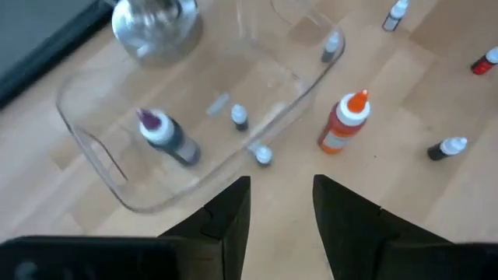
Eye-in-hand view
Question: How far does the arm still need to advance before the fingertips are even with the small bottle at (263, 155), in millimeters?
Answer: 188 millimeters

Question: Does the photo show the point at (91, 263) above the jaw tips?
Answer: no

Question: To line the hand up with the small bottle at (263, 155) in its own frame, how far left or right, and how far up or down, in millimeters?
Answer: right: 4 millimeters, down: 65 millimeters

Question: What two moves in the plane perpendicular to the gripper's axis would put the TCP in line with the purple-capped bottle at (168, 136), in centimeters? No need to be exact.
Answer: left: 9 centimeters, down: 2 centimeters

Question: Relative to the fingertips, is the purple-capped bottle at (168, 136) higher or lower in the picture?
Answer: higher

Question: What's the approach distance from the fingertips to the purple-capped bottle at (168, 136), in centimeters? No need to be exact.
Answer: 13 centimeters

